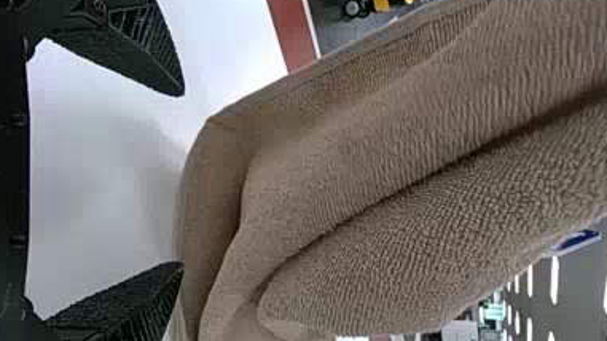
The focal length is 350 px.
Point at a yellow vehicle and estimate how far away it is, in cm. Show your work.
Position in the image: (354, 8)
Edge pixels: (344, 3), (411, 3)
Size in pixels = 411 - 344 = 67 px
Actual size ≈ 69.9 cm
Distance from the camera = focal length × actual size / size in pixels = 350 × 69.9 / 67 = 365.1 cm
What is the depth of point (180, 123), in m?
0.318
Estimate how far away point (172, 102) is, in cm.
31.1
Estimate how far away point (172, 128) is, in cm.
30.8
